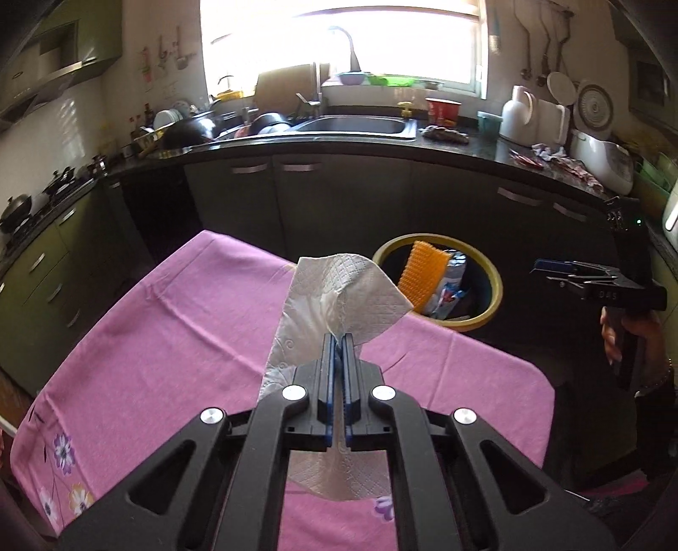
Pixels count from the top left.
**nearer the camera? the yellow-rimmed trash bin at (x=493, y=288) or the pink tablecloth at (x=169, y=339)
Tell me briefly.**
I'd say the pink tablecloth.

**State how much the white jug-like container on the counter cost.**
I can't tell its price from the photo.

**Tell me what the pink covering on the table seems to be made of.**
Fabric

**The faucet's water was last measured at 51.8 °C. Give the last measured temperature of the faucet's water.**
51.8 °C

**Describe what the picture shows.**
A gripper holds a white paper towel over a table with a pink cloth in a kitchen, with a waste bin, a sink and a bright window behind it and a second hand-held gripper at the right.

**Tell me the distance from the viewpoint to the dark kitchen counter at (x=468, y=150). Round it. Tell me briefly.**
Around 56 cm.

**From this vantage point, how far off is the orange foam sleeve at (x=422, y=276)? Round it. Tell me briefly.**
The camera is 41 cm from the orange foam sleeve at (x=422, y=276).

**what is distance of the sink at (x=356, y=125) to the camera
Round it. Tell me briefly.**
The camera is 91 cm from the sink at (x=356, y=125).

